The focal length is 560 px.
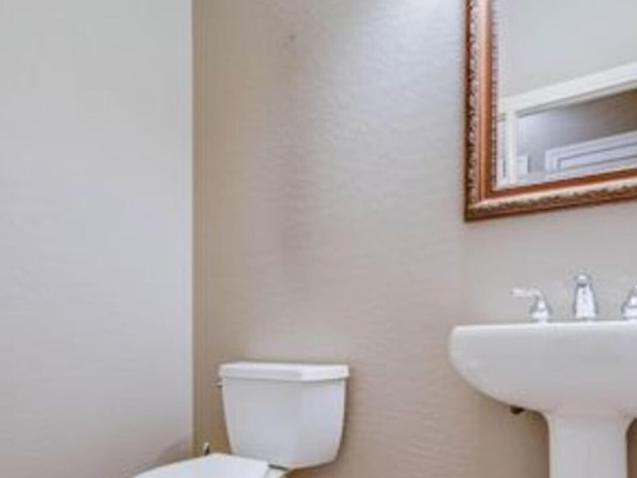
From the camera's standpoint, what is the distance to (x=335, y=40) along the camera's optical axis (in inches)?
73.2

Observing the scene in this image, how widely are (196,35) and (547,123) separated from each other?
56.0 inches

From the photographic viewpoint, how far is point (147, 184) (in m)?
2.00

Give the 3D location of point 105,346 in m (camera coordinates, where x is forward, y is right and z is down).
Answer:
(1.81, -0.70, 0.35)

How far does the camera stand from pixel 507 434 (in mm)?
1439

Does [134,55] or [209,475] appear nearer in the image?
[209,475]

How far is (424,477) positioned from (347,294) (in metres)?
0.57

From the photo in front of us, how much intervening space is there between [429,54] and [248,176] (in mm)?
763

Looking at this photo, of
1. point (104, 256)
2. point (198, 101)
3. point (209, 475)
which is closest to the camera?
point (209, 475)

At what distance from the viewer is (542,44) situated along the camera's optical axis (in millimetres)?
1478

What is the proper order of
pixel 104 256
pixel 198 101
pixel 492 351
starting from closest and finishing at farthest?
pixel 492 351
pixel 104 256
pixel 198 101

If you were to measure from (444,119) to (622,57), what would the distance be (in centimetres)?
45

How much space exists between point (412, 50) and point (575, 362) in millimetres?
1022

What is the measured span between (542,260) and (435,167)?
1.29 ft

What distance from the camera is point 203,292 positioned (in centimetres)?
212

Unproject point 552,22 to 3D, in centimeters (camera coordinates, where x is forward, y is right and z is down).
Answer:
(147, 60, -56)

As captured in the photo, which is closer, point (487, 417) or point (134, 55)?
point (487, 417)

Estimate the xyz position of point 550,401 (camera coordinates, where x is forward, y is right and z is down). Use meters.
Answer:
(1.16, 0.48, 0.33)

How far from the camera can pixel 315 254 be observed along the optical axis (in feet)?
6.05

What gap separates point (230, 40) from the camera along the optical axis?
6.95 ft

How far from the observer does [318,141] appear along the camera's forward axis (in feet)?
6.14

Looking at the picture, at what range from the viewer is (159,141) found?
207 cm

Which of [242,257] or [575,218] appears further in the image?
[242,257]
